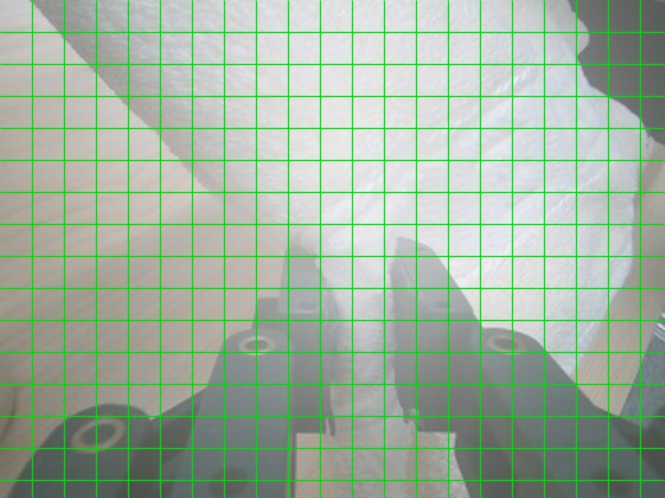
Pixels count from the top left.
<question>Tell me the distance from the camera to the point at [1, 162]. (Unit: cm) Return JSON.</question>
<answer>{"value_cm": 22.2}</answer>
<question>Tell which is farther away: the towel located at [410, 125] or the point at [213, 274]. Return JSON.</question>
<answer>{"value": "point at [213, 274]"}</answer>
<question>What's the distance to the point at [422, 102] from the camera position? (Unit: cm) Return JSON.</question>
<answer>{"value_cm": 11.9}</answer>
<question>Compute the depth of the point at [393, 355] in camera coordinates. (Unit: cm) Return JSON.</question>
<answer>{"value_cm": 9.4}</answer>
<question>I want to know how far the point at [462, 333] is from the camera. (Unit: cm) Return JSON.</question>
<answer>{"value_cm": 7.7}</answer>
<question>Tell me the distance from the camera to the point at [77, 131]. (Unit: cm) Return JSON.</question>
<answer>{"value_cm": 24.6}</answer>
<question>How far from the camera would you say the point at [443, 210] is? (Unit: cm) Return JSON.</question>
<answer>{"value_cm": 12.3}</answer>
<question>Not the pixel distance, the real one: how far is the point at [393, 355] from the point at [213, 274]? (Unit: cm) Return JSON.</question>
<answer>{"value_cm": 13.5}</answer>
